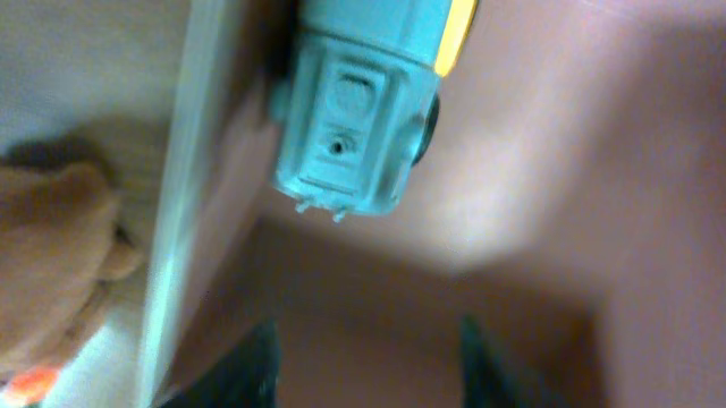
left or right from the jaws to the brown plush @ (66, 254) = left
the brown plush @ (66, 254) offset from fingertips along pointing direction (centimetres) = 7.1
